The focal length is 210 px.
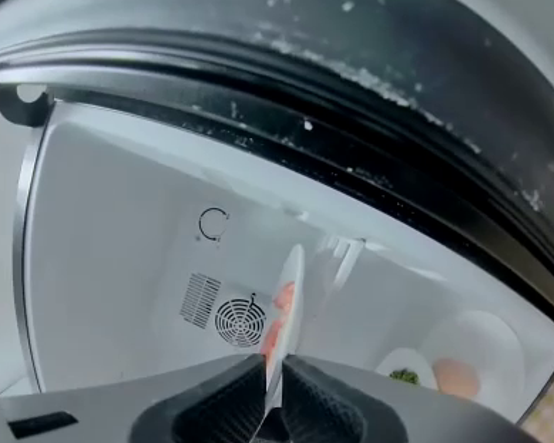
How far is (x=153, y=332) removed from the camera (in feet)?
0.987

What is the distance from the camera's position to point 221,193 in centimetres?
29.0

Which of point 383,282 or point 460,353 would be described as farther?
point 383,282

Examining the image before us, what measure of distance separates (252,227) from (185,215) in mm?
96

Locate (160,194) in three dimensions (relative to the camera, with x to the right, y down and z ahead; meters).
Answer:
(-0.128, -0.032, 0.221)

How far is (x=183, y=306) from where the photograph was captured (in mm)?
305

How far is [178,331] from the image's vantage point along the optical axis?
30.7 cm

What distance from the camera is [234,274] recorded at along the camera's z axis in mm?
299

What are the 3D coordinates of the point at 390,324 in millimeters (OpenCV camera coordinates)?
(174, 150, 279)

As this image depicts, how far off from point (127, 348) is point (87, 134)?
0.303m

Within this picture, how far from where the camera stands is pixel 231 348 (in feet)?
0.988

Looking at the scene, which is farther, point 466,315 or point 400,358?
point 400,358

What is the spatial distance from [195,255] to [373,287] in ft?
0.861

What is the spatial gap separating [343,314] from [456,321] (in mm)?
152

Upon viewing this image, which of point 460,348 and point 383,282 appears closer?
point 460,348

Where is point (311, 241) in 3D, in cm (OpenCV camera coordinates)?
(4.6, 2.7, 28.9)

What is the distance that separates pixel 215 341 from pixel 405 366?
28.0 centimetres

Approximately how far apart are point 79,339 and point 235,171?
0.234 m

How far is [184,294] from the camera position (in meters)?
0.304

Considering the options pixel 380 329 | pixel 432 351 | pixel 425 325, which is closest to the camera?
pixel 432 351

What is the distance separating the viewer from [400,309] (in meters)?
0.275

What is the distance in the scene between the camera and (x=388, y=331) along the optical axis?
0.279m

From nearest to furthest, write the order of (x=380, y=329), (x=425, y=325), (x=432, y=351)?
(x=432, y=351)
(x=425, y=325)
(x=380, y=329)
